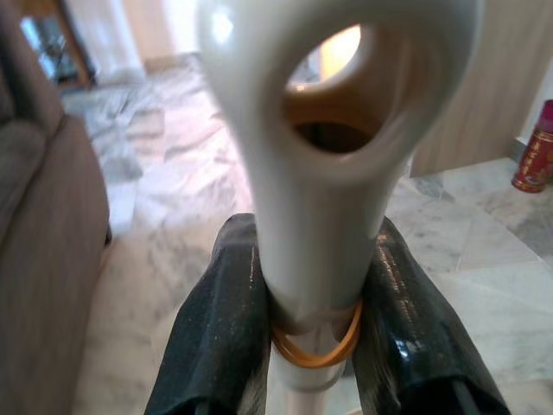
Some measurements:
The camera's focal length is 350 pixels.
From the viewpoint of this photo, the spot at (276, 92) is 0.059 m away.
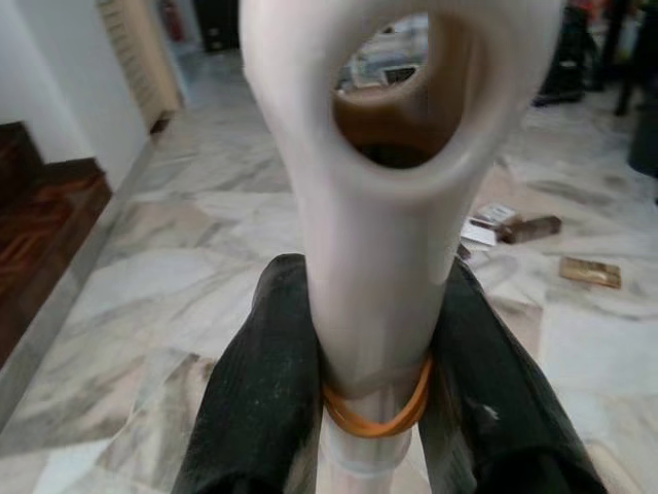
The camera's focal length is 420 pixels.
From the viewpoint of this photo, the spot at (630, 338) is 0.977 m away.
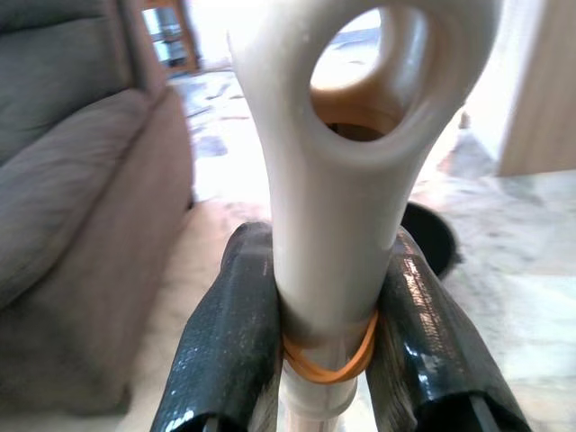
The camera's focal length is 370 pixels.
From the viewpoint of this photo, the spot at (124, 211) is 0.855 m away.
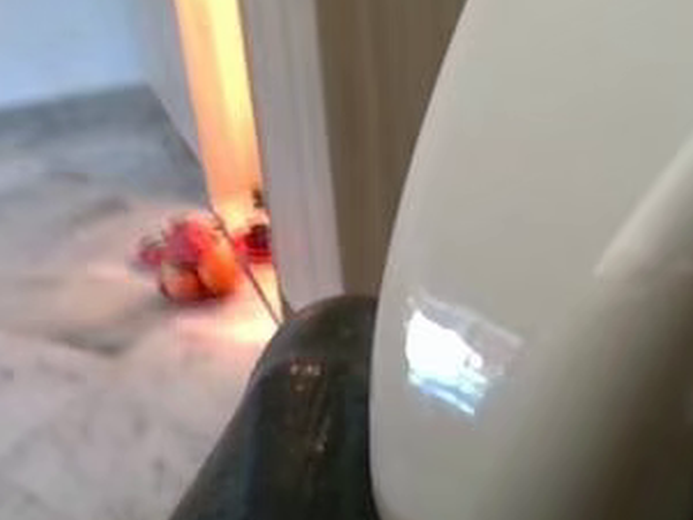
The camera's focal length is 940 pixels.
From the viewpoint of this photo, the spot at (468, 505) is 0.055 m away.
